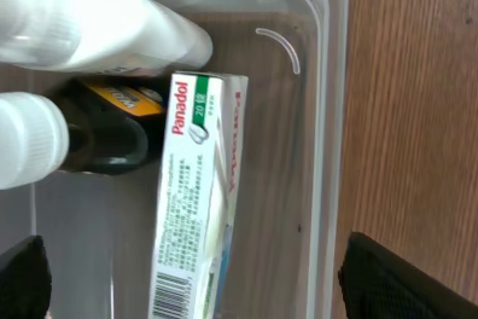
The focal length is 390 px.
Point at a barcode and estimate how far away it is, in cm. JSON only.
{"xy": [172, 286], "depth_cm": 17.4}
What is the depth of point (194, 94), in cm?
16.1
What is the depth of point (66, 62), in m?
0.125
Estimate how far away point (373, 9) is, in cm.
18.8
